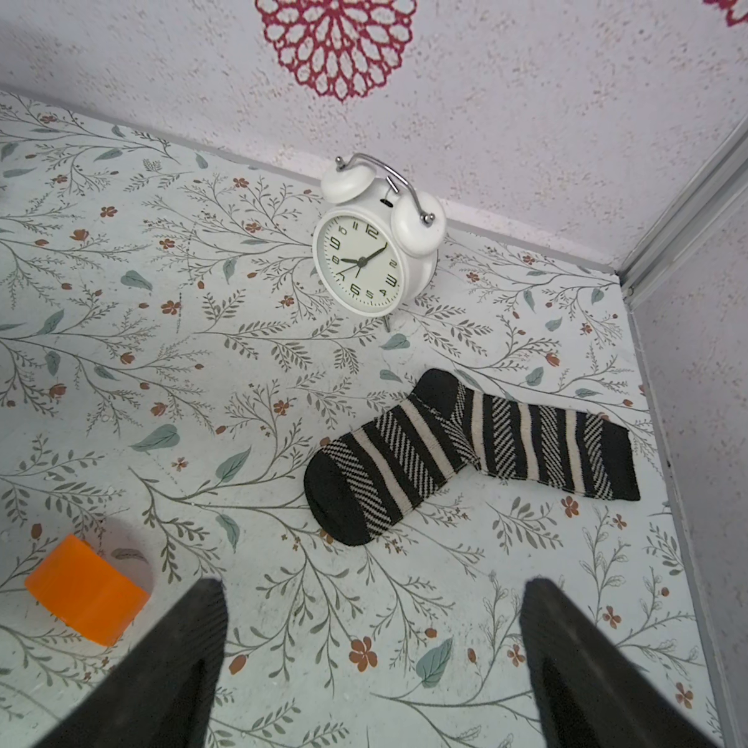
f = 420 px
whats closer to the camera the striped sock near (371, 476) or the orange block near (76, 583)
The orange block

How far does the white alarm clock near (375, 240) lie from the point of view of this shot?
36.7 centimeters

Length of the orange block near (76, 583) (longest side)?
6.1 centimeters

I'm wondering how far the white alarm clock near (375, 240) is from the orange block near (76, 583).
30.6 centimeters

